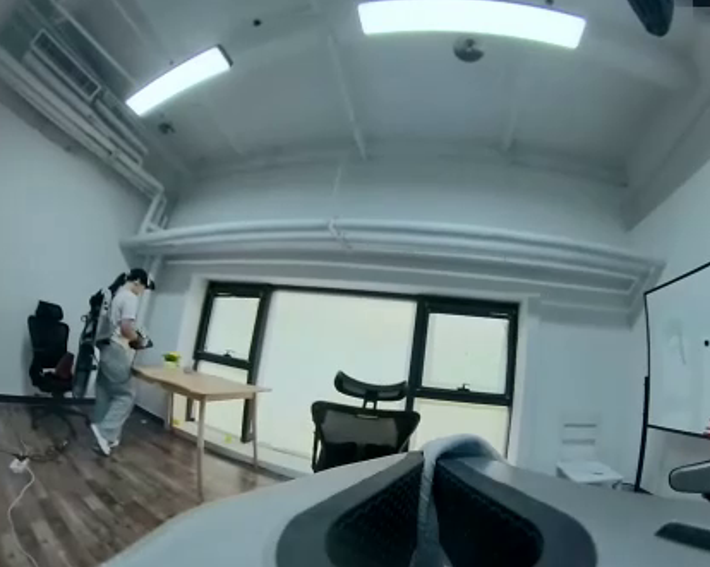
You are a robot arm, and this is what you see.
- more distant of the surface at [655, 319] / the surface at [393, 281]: surface at [393, 281]
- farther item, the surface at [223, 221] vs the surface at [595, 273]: surface at [223, 221]
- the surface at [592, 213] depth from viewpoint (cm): 172
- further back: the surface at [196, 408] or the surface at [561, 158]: surface at [196, 408]
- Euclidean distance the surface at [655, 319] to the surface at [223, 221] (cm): 385
